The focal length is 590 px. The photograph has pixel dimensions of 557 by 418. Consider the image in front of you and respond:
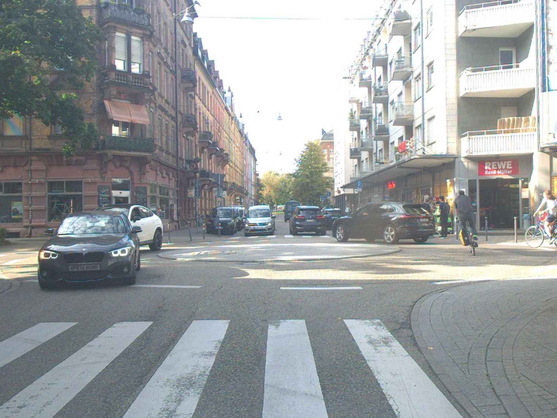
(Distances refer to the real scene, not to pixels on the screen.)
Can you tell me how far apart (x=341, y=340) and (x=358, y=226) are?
17.8 meters

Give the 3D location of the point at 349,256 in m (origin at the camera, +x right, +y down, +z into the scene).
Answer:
(1.96, 1.25, 16.19)

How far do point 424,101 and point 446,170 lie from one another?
460 cm

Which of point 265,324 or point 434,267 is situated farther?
point 434,267

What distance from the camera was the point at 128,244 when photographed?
37.9 ft

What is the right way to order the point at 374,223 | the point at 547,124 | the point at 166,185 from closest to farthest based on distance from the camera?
the point at 374,223
the point at 547,124
the point at 166,185

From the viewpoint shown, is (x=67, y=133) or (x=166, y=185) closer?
(x=67, y=133)

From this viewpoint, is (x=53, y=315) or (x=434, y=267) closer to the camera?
(x=53, y=315)

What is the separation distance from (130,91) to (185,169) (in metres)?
13.9

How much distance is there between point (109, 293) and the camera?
10568 millimetres

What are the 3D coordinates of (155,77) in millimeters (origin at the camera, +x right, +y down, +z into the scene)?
(-7744, -7854, 37356)

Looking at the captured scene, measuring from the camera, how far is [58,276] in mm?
11299

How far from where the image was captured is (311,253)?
17202 mm

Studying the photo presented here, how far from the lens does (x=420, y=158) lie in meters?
27.9

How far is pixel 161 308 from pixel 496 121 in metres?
23.0

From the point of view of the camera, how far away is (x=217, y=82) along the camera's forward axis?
76.2 meters

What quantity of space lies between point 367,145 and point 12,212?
30.6 meters

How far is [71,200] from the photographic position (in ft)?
115

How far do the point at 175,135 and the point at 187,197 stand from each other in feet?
24.2

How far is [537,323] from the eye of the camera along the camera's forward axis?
23.0ft

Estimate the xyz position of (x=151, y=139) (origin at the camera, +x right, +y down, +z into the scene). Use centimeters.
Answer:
(-789, -411, 3707)

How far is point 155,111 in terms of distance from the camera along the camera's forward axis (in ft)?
123

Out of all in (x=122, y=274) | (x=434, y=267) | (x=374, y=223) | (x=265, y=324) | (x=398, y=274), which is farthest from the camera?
(x=374, y=223)
